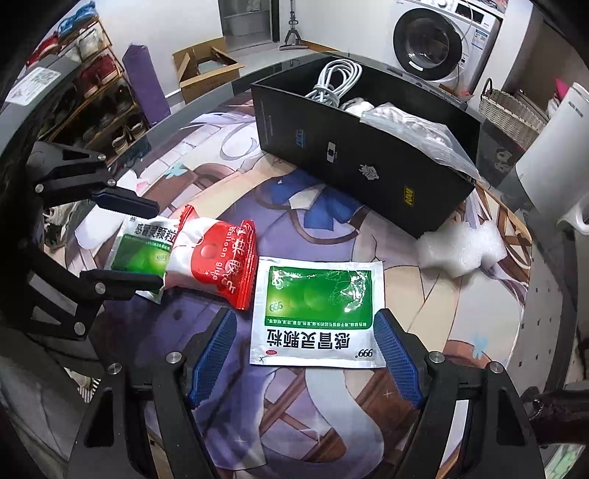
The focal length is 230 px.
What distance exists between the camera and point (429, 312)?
0.470ft

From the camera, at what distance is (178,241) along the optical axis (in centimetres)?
13.7

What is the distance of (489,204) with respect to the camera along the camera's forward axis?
0.615ft

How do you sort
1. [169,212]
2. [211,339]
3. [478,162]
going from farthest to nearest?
[169,212]
[478,162]
[211,339]

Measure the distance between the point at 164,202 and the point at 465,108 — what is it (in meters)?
1.43

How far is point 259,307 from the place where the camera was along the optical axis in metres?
0.14

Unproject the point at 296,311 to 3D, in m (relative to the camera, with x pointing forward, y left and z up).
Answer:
(0.138, 0.006, -0.035)

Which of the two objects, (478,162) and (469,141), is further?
(469,141)

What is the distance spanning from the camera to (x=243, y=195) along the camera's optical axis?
0.18 metres

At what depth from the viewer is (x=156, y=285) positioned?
128mm

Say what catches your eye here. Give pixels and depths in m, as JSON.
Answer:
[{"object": "flat green sachet", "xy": [318, 313], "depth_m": 0.139}]

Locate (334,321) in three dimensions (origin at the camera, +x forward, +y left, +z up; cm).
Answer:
(13.7, -1.8, -4.1)

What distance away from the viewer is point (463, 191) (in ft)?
0.34

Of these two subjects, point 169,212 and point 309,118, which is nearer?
point 309,118

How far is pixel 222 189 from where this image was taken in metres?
0.18

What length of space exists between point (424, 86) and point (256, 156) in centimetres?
131.9

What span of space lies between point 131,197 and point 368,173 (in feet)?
0.58

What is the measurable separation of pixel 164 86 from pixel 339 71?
4.762ft
